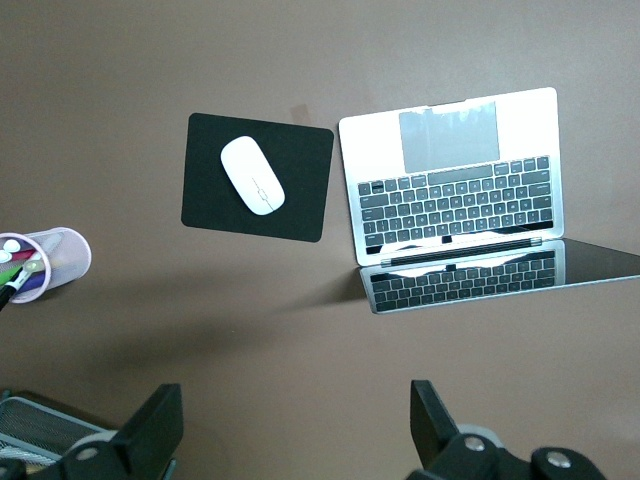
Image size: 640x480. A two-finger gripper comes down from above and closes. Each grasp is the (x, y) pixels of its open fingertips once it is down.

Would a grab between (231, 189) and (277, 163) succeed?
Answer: Yes

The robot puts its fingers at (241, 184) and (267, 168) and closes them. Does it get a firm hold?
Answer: No

